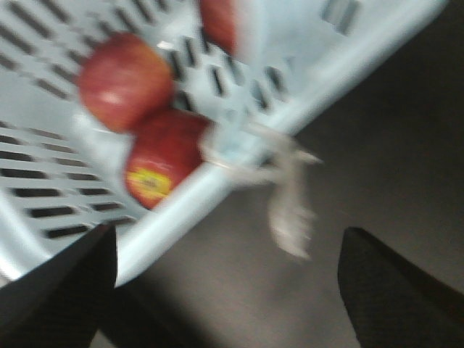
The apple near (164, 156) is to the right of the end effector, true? nope
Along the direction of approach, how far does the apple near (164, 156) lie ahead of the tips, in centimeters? about 14 centimeters
